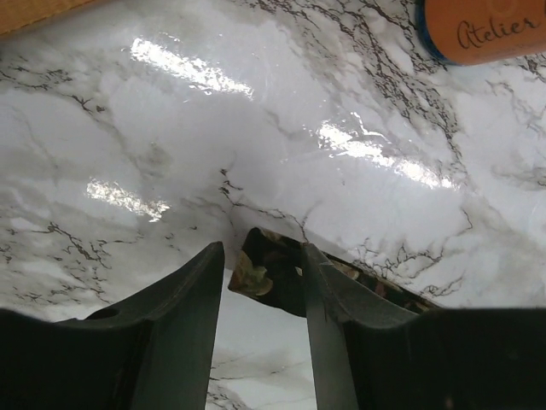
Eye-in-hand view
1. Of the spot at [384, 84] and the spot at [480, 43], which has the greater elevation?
spot at [480, 43]
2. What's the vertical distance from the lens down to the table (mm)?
178
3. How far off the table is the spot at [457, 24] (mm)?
31
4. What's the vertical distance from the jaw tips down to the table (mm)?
40
